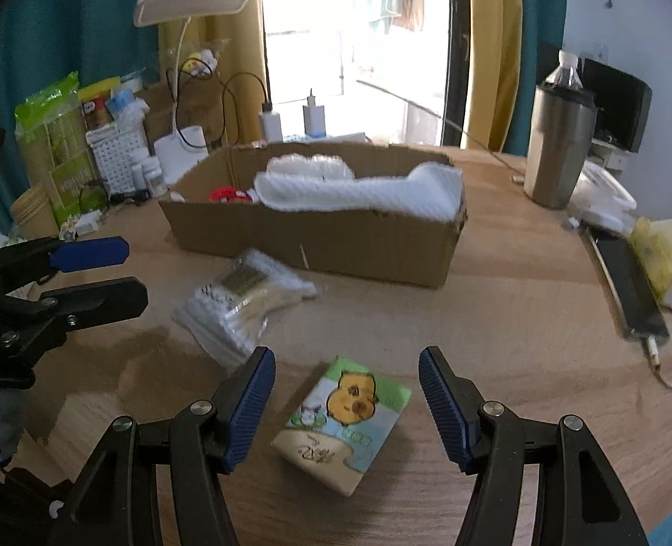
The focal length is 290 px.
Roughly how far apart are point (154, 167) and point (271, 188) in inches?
12.96

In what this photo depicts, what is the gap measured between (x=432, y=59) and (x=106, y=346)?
1.772 m

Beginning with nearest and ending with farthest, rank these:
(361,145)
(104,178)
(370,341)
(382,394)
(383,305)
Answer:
(382,394) → (370,341) → (383,305) → (361,145) → (104,178)

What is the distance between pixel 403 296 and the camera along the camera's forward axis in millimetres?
215

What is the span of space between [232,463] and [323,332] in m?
0.136

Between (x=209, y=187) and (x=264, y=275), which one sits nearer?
(x=264, y=275)

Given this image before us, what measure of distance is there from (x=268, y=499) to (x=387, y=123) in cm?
212.0

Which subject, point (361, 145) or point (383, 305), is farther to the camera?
point (361, 145)

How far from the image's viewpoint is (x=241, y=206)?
0.201 metres

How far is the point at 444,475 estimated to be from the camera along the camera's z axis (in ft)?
0.390

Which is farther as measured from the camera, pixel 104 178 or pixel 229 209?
pixel 104 178

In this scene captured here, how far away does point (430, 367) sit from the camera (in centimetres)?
9.9

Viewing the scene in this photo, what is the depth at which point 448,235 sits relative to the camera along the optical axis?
175mm

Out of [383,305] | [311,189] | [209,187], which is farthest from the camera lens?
[209,187]

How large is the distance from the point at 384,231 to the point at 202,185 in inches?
8.63

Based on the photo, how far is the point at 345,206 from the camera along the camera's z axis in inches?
6.51

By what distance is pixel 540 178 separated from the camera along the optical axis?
0.290 m

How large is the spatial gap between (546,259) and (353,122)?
2.023 metres

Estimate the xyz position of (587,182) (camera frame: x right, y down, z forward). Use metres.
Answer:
(0.356, -0.131, 0.281)

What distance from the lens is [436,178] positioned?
191mm

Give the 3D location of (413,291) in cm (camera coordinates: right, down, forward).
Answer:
(5.9, 1.4, 21.8)

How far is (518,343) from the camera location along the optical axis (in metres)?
0.173

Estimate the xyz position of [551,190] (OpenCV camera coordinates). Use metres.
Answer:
(0.275, -0.107, 0.286)
